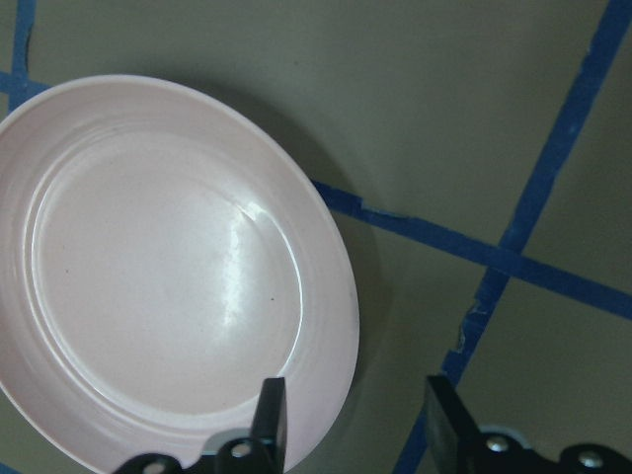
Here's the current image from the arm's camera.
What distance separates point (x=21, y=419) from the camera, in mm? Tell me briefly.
Looks like 274 millimetres.
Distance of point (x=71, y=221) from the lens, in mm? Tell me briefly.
229 millimetres or so.
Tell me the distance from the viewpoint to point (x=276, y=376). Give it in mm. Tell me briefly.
Looks like 224 millimetres.
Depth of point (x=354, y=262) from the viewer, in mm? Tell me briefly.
About 206 millimetres.
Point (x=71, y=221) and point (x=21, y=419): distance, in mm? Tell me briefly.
About 137 millimetres apart.
